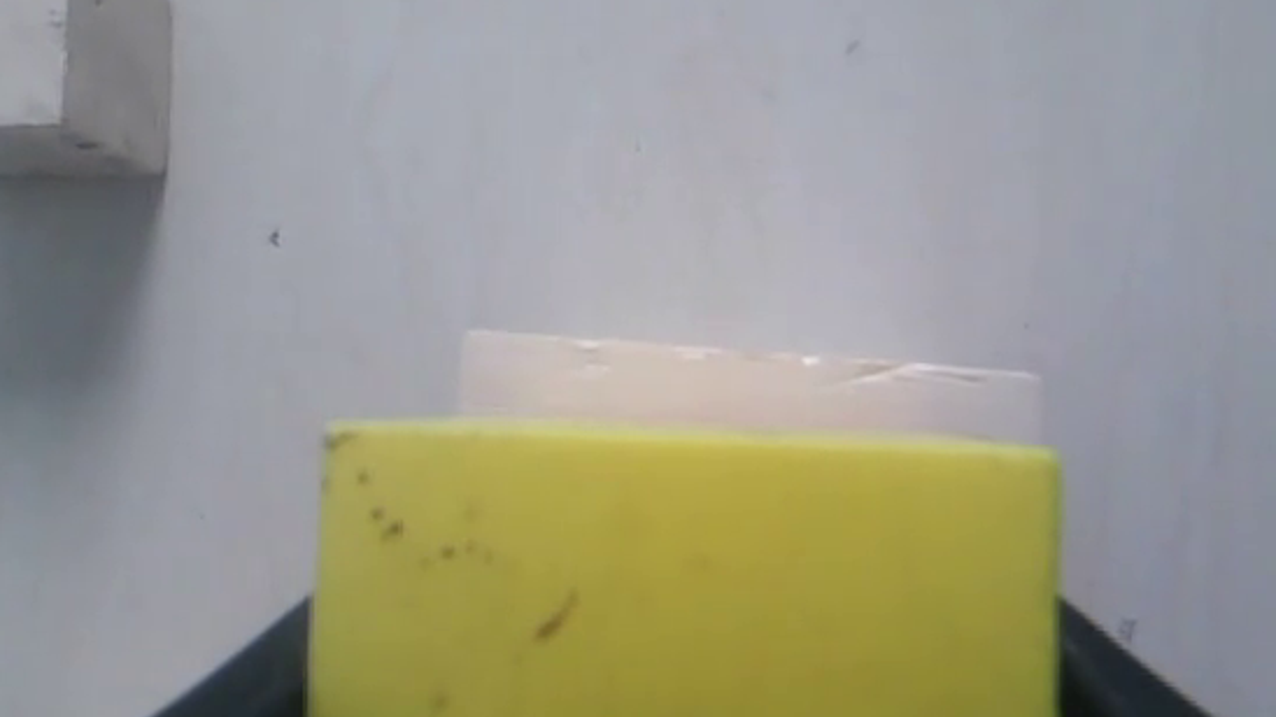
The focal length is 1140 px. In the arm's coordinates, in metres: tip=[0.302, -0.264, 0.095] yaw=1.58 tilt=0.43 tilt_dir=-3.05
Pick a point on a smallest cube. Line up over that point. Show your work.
Smallest cube: at (59, 33)
Where the gripper would land: (705, 661)
Offset right in the picture ~ -0.117 m
Offset up in the picture ~ 0.095 m
Picture right, in the arm's axes = (cos(yaw), sin(yaw)) = (cos(1.58), sin(1.58)) = (-0.009, 1.000)
Picture up, in the arm's axes = (-sin(yaw), cos(yaw)) = (-1.000, -0.009)
Move = offset right * picture right + offset up * picture up = -0.117 * (-0.009, 1.000) + 0.095 * (-1.000, -0.009) = (-0.094, -0.118) m
Target = tip + move = (0.302, -0.264) + (-0.094, -0.118) = (0.208, -0.382) m
Distance to move = sqrt((-0.094)**2 + (-0.118)**2) = 0.151 m
Already lined up (within 0.02 m)? 0.151 >= 0.02, so no
